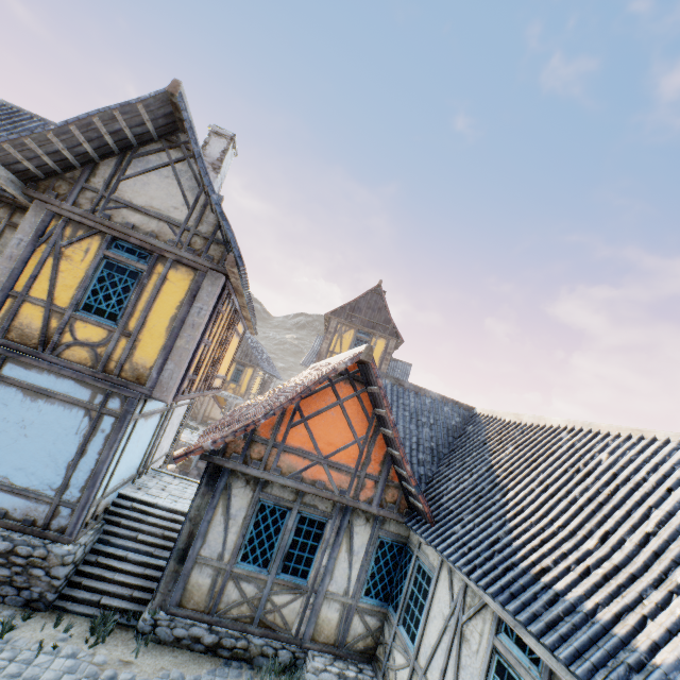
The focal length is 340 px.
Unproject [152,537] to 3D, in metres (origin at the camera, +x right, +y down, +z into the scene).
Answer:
(-4.27, 4.48, 7.73)

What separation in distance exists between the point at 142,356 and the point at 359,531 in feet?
19.5

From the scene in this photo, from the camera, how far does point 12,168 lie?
6.57 meters

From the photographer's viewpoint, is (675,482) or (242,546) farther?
(242,546)

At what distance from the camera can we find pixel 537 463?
6.50m

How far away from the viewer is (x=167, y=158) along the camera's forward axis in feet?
25.3

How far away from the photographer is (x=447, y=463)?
27.2ft

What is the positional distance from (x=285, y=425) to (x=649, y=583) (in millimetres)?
5507

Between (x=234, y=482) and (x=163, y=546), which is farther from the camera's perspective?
(x=163, y=546)

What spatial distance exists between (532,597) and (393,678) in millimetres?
4021

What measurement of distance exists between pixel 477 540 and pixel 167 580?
19.0ft

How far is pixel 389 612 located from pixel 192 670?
380cm

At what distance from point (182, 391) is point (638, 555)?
8.28 m

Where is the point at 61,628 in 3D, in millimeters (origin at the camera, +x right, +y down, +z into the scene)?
(-4784, 4948, 5832)

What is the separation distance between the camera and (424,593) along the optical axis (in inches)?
250

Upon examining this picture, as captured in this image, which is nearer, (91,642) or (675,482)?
(675,482)

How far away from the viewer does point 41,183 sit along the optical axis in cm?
711

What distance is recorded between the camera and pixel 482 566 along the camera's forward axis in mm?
4984

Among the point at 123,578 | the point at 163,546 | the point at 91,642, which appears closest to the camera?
the point at 91,642

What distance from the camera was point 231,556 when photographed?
679 cm

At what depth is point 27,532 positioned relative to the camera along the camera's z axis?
247 inches

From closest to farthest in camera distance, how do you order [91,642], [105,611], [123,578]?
1. [91,642]
2. [105,611]
3. [123,578]

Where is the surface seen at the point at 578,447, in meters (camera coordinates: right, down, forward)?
(4.41, 2.00, 6.29)
